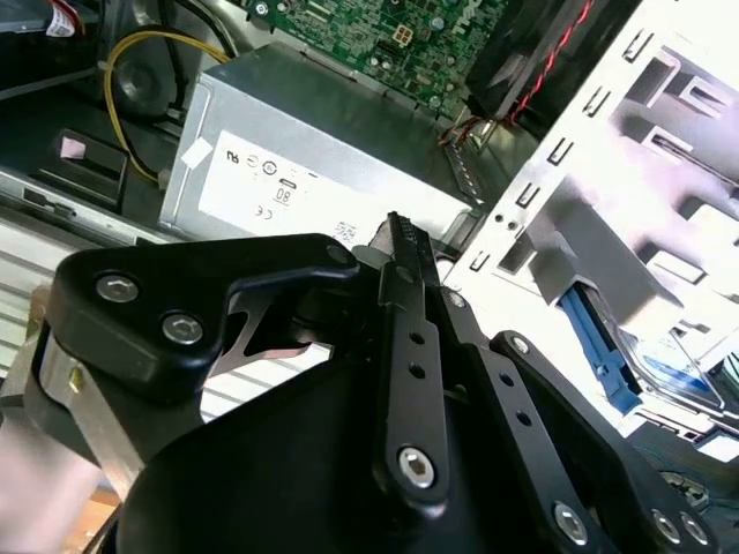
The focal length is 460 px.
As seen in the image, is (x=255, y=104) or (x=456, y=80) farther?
(x=456, y=80)

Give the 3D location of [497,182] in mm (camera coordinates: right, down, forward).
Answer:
(71, -50, 250)

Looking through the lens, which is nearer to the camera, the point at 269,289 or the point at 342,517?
the point at 342,517

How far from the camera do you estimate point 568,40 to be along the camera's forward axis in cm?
17.2

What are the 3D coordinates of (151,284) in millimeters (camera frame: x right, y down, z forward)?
(-39, 2, 82)

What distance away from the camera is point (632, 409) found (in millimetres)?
272

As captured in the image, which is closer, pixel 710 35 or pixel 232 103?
pixel 232 103

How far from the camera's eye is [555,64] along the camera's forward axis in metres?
0.180

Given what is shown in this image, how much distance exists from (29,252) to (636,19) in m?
0.279

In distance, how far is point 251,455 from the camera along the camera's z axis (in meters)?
0.065

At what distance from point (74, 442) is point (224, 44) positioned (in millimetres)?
287

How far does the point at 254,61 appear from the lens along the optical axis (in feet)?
0.801

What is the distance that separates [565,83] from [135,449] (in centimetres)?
19.2

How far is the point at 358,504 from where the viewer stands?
0.065 meters

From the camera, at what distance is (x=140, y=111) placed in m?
0.341

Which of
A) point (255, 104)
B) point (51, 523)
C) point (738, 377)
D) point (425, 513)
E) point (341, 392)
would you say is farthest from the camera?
point (738, 377)

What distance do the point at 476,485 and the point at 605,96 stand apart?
0.522 feet

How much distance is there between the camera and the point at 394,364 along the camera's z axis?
0.085 metres

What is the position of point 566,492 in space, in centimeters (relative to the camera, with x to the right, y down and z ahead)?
(3.2, 3.5, 7.3)

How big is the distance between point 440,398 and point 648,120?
1.129ft

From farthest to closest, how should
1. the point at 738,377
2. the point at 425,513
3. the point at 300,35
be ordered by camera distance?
the point at 738,377
the point at 300,35
the point at 425,513

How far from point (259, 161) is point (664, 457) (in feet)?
6.880

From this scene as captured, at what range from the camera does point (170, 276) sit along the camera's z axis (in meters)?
0.086
